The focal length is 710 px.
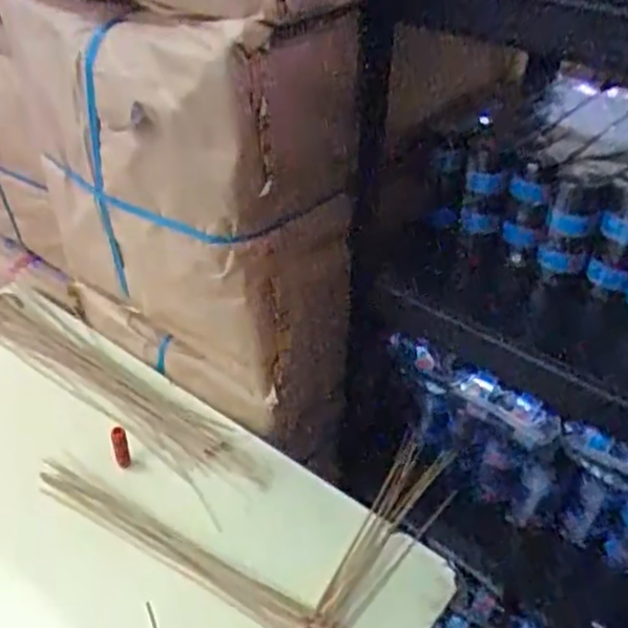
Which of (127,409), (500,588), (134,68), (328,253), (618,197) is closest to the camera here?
(134,68)

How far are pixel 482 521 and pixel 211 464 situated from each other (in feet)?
1.327

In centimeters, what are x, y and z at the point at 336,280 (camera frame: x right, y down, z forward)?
(2.6, -4.0, 85.4)

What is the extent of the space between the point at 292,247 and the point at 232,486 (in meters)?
0.289

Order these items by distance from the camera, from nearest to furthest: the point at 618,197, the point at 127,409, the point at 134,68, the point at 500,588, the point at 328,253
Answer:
the point at 134,68, the point at 618,197, the point at 328,253, the point at 127,409, the point at 500,588

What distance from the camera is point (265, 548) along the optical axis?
2.476ft

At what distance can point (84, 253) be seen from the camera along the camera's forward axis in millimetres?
965

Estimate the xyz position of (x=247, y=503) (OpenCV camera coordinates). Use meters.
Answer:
(-0.076, 0.214, 0.804)

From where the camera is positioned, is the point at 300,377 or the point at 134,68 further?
the point at 300,377

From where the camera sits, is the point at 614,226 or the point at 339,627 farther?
the point at 614,226

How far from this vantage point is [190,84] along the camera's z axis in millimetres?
615

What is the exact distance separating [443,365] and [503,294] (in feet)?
0.379

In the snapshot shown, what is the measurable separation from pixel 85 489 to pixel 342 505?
295 millimetres

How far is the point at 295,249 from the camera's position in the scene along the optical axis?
2.474ft

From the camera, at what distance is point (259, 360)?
805mm

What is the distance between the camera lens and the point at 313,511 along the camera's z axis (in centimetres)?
77.8

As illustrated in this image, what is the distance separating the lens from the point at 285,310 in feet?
2.475

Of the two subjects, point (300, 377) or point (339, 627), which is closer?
point (339, 627)

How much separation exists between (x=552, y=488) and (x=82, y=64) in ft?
2.447

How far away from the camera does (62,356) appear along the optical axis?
38.75 inches

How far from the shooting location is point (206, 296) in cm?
76.7

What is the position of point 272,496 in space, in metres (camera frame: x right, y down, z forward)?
(-0.048, 0.206, 0.809)

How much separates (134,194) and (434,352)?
41.6 cm
